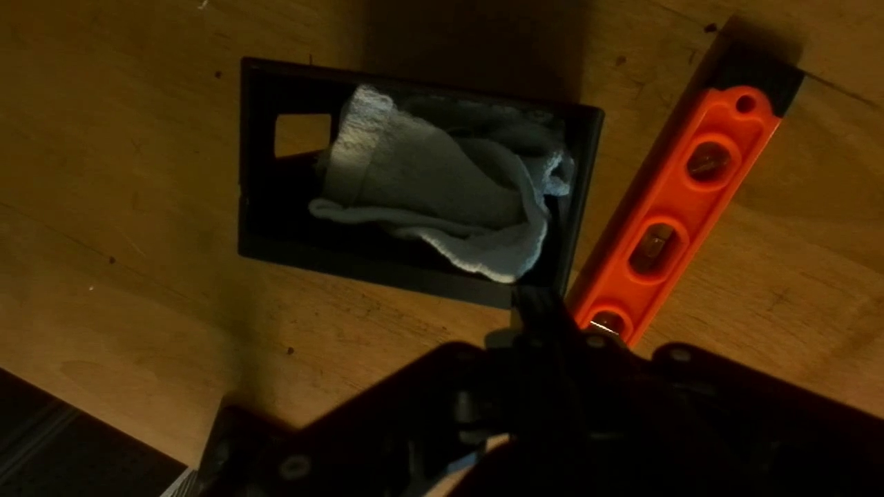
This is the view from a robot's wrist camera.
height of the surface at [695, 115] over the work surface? It's 0.02 meters up.
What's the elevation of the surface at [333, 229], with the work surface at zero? It's 0.13 meters up.
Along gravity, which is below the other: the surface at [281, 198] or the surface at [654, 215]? It's the surface at [654, 215].
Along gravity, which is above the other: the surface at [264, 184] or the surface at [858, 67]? It's the surface at [264, 184].
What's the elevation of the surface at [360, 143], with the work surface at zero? Its height is 0.12 meters.
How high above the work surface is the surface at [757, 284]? Its height is 0.00 meters.
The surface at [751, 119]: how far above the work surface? It's 0.02 meters up.
